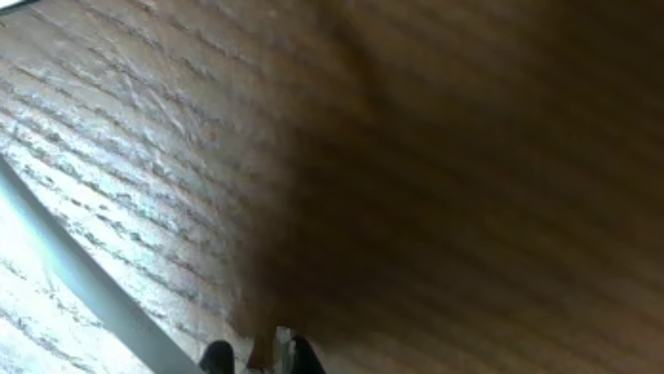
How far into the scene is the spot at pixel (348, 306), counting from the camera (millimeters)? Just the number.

106

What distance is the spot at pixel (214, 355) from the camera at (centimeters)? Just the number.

9.0

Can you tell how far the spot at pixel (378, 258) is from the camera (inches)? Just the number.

4.1

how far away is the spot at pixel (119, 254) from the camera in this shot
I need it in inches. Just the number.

4.0

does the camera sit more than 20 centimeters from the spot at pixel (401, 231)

no

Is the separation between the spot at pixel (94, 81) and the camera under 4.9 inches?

yes

